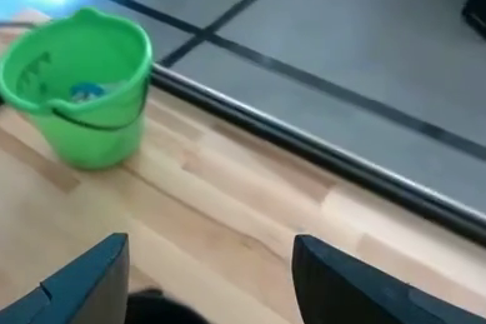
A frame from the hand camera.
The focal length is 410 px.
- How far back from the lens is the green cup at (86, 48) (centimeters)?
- About 49.8cm.
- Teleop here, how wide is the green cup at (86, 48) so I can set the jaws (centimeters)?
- Maybe 17.3cm.
